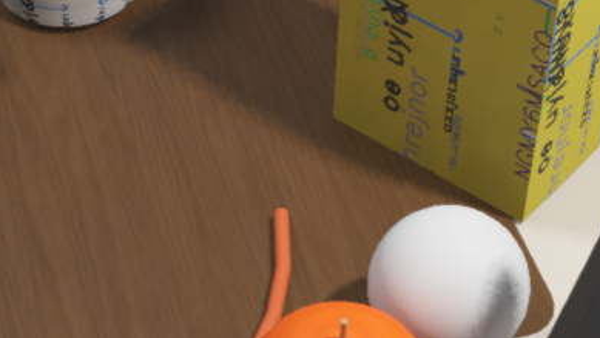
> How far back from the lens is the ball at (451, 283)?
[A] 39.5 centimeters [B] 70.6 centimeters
B
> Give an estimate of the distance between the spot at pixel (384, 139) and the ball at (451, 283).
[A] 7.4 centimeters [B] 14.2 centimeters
B
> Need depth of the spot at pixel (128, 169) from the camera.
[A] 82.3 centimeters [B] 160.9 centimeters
A
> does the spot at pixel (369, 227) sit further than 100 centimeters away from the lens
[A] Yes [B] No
B
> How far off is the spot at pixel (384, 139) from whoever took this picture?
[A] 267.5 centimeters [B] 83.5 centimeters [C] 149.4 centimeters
B
